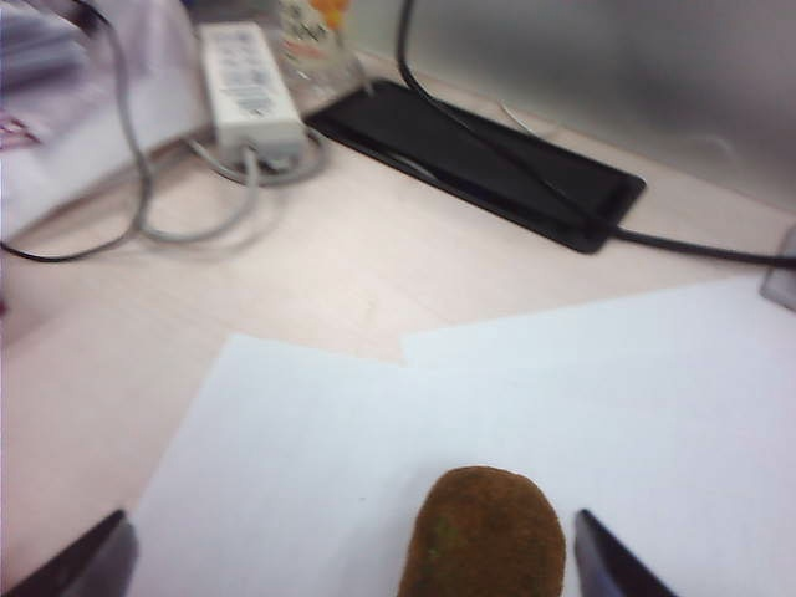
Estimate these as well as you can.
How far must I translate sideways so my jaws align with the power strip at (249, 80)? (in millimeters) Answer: Left: 121 mm.
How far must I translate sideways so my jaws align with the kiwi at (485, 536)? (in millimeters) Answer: Right: 35 mm.
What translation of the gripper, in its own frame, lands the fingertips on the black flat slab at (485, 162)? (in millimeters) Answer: Right: 65 mm, then down: 61 mm, then forward: 375 mm.
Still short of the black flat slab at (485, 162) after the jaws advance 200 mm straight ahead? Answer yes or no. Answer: Yes.
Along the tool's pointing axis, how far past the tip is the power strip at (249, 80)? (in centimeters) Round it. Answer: 40 cm.
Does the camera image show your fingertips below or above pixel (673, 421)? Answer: Below.
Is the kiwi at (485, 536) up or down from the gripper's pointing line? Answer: Down.
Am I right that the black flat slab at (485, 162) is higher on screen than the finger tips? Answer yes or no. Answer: Yes.
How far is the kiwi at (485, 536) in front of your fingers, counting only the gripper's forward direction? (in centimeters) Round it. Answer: 6 cm.
